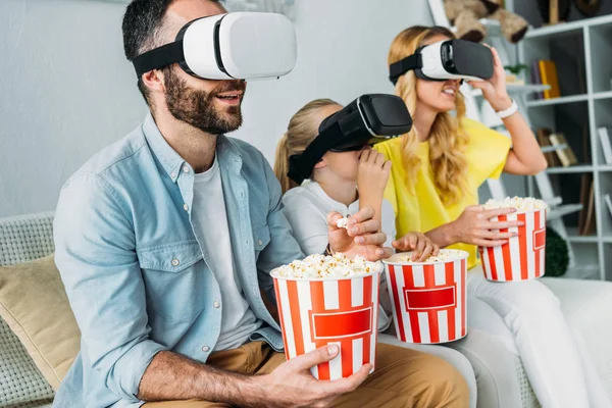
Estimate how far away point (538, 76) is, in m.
3.719
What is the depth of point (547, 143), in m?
3.715
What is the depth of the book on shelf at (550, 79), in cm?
374.8
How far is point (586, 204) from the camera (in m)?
3.674
